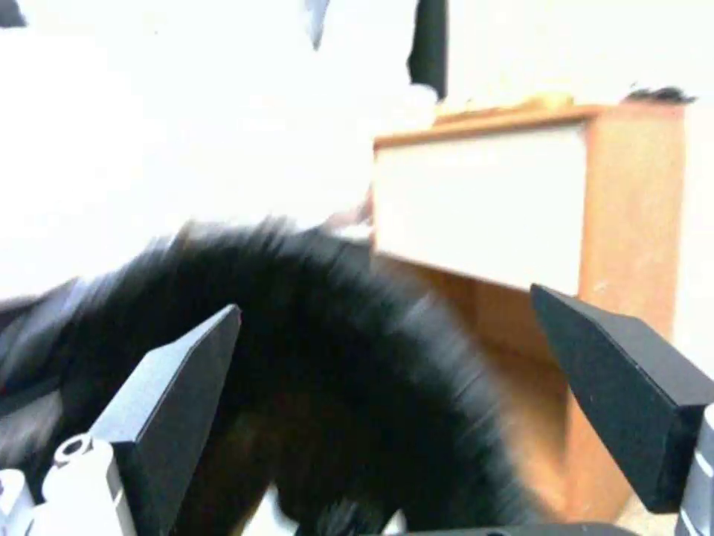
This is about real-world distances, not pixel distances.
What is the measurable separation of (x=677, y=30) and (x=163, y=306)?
2.426 feet

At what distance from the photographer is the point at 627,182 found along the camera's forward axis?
17.01 inches

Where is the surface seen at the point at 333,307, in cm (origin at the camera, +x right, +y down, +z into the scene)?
(-1.2, 1.7, 19.3)

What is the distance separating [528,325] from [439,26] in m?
0.563

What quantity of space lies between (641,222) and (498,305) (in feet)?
1.264

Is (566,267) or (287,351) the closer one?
(287,351)

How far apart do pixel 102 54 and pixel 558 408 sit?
31.41 inches

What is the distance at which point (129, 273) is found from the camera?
183 millimetres

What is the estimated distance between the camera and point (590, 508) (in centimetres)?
46.1

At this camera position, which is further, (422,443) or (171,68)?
(171,68)

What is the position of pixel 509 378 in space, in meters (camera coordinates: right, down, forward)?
(0.299, 0.169, 0.718)

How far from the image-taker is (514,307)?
0.800 m

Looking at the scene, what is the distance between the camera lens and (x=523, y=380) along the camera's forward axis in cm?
70.3

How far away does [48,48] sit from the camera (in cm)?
46.5

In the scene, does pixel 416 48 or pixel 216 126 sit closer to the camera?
pixel 216 126

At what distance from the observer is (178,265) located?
0.192m

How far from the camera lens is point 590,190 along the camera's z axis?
38.7cm

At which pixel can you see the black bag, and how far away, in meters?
(335,386), 0.224 meters
